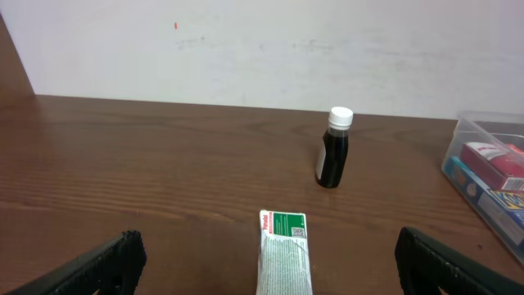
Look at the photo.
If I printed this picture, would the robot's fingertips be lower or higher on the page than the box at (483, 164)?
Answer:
lower
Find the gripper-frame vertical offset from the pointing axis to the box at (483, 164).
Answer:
down by 10.7 cm
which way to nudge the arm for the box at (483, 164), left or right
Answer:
right
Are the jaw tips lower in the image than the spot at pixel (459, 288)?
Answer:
no
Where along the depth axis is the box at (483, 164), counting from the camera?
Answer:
36.2 cm
